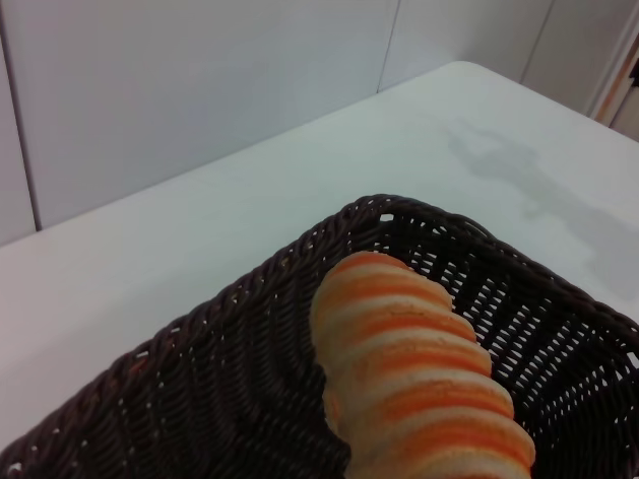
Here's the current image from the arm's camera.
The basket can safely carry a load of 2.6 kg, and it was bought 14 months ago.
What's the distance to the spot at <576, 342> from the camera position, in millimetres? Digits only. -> 420
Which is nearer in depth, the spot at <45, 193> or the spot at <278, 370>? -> spot at <278, 370>
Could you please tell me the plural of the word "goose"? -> Geese
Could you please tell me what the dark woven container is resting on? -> The dark woven container is resting on a white surface.
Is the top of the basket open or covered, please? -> It is open.
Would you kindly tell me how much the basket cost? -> I'm sorry, but the photo can't tell me what the basket cost.
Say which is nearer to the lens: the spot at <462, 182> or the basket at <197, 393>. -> basket at <197, 393>
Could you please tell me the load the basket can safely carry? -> 2.6 kg
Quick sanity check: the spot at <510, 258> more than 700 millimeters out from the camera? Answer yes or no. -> no
